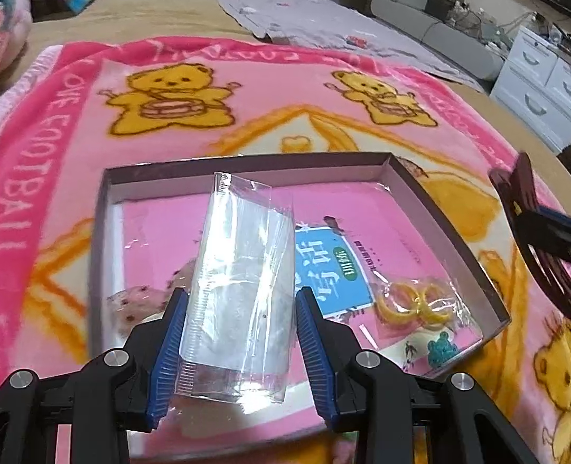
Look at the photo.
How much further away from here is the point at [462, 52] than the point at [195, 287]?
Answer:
Around 1365 millimeters deeper.
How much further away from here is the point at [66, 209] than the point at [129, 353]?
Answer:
Around 177 millimeters deeper.
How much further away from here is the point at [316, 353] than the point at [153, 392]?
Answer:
Around 20 millimeters deeper.
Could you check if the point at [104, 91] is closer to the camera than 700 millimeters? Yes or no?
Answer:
yes
